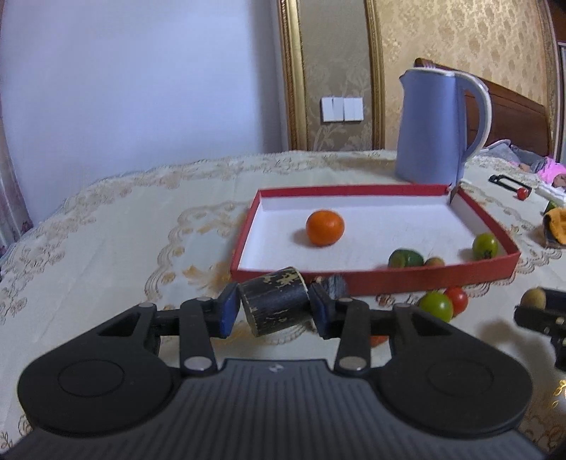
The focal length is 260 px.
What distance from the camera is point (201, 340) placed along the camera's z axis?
0.235 feet

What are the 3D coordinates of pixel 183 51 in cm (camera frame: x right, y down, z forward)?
(-33.7, -62.3, 76.0)

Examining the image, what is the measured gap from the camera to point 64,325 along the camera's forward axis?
19.8 cm

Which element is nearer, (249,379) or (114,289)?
(249,379)

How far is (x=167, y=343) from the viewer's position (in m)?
0.191

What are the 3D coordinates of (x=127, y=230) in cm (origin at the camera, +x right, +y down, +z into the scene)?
(-23.9, 1.1, 37.7)

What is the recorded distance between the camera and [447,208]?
355mm

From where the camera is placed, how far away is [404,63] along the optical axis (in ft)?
2.979

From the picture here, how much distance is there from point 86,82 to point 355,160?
3.266 feet

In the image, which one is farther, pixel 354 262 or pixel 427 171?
pixel 427 171

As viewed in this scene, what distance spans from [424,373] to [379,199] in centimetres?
35.1

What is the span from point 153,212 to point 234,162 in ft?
0.930

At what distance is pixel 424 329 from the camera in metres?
0.076

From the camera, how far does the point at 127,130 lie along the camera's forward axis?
2.724 ft

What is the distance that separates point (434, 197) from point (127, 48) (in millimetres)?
1052

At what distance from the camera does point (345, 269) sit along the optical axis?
0.265 metres

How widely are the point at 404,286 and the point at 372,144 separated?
2.977ft

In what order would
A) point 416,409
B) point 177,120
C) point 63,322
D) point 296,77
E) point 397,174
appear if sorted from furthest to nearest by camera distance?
point 177,120 → point 296,77 → point 397,174 → point 63,322 → point 416,409

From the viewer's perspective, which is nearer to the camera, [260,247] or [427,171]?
[260,247]

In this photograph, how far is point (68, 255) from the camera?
31.9 centimetres

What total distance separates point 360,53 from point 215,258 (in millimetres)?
948

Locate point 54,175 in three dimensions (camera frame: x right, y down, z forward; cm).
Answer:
(-92.9, -20.3, 79.9)

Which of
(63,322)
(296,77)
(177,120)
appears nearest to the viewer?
(63,322)
